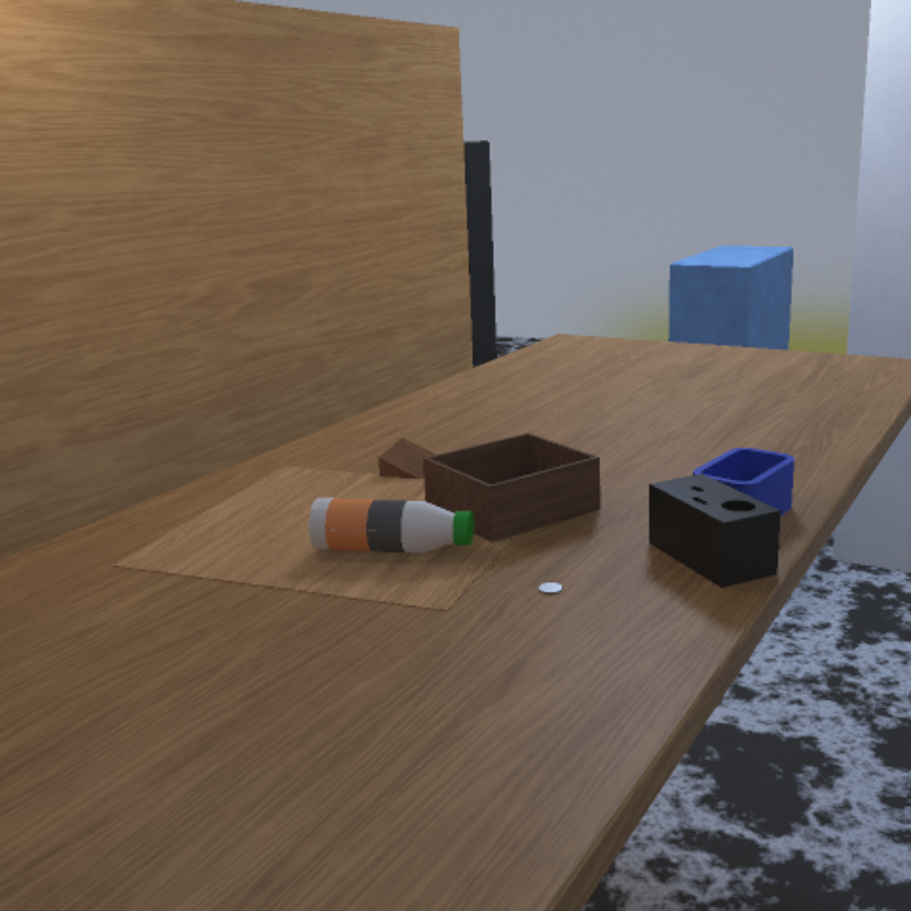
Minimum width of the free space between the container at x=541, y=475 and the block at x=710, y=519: 0.089 m
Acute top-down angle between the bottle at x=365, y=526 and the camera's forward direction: 77 degrees
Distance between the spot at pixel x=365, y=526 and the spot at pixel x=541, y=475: 0.170 m
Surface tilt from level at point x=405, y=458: 24 degrees
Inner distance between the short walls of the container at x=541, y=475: 0.122 m
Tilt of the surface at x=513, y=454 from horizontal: 90 degrees
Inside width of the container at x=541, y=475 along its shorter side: 0.105 m
